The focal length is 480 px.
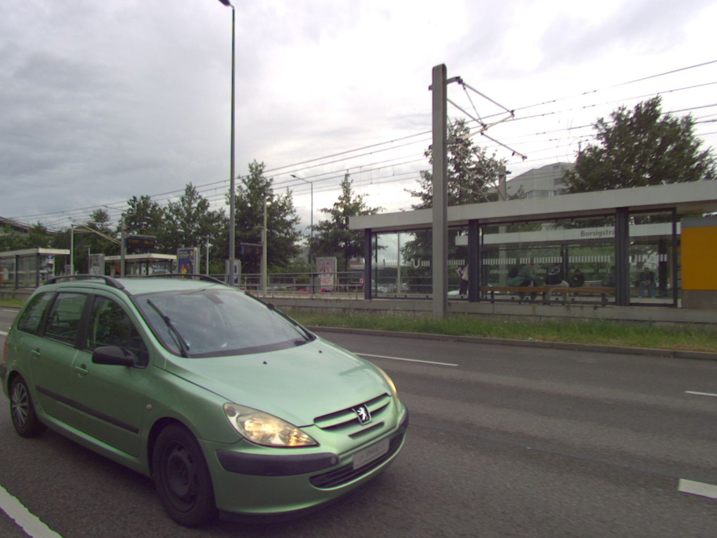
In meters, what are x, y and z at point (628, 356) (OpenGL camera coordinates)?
(4.79, -1.52, -9.11)

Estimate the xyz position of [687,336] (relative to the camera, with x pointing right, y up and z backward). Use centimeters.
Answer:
(651, -130, -1026)

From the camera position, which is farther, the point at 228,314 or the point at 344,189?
the point at 344,189

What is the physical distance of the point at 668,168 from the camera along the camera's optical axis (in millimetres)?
29959

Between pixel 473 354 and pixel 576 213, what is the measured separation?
18.9 feet

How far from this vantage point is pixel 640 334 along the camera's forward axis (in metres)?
10.4

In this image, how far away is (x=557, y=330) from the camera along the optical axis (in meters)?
11.3

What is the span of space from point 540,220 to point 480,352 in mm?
4910

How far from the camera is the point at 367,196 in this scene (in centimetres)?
4553

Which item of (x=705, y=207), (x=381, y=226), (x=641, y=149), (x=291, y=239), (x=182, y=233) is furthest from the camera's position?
(x=182, y=233)

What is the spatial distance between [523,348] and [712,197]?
5169 millimetres

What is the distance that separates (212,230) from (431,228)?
42714 millimetres

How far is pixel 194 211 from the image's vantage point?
58.1 metres

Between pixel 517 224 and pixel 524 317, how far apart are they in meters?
2.40

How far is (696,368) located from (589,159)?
2746cm

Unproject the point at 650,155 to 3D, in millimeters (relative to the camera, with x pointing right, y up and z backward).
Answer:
(17244, 6569, -30448)

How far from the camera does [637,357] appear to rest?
9.02 metres

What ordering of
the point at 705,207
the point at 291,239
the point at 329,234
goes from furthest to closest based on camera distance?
the point at 291,239 > the point at 329,234 > the point at 705,207

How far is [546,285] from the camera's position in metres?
13.3

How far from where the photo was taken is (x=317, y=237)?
44304 millimetres

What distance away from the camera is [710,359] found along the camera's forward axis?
8695 millimetres

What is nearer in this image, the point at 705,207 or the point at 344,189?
the point at 705,207

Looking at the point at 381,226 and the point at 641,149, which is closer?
the point at 381,226
